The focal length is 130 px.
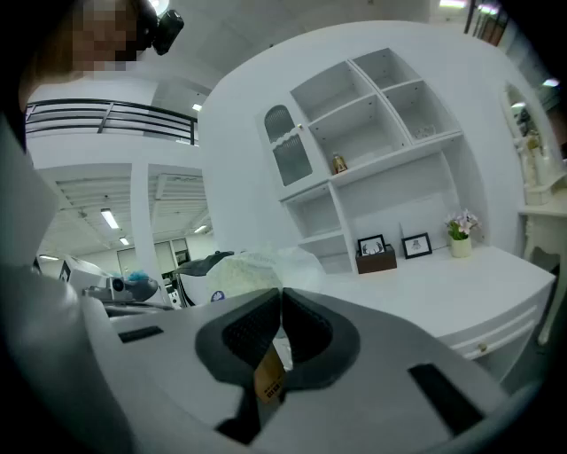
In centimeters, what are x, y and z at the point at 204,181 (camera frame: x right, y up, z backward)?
(-119.9, 65.6, -177.8)

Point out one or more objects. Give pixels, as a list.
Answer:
- tan tag [268, 379]

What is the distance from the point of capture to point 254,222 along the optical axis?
1.260m

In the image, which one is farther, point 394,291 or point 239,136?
point 239,136

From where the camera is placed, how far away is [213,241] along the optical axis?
565.0cm

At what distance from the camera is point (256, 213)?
1234 mm

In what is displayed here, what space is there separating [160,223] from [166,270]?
273.5 cm

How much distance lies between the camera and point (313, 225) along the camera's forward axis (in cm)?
91.9

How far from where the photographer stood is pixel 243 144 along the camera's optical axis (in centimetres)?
123.9

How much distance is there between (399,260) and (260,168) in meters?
1.236

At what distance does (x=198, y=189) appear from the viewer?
2.652 metres

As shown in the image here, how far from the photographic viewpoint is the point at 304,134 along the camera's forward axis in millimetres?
615

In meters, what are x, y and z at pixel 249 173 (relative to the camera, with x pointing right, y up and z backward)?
(-0.338, 0.502, -1.226)

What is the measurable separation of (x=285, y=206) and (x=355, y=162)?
50.7 centimetres

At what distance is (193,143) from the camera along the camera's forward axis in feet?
6.200

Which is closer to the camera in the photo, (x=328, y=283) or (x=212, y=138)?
(x=328, y=283)

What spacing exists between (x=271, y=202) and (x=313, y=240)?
57.6 cm

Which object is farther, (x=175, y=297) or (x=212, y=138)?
(x=175, y=297)
